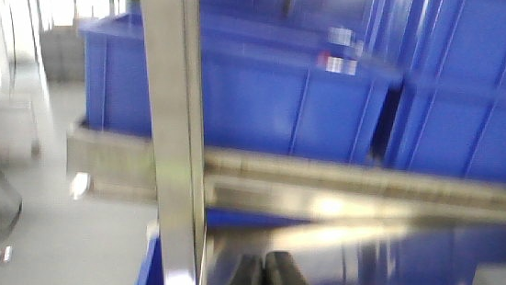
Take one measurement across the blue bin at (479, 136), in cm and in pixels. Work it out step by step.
Real size ≈ 14.9 cm
Opposite edges: (474, 178), (485, 90)
Size in pixels = sqrt((485 - 474)^2 + (178 - 90)^2) = 89 px
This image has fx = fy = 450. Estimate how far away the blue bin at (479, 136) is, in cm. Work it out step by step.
Distance = focal length * real size / size in pixels = 450 * 14.9 / 89 = 75.3 cm
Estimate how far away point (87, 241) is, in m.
1.96
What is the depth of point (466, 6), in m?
0.65
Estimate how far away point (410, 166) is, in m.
0.75
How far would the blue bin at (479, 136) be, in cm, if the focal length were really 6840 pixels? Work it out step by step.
Distance = focal length * real size / size in pixels = 6840 * 14.9 / 89 = 1145.1 cm
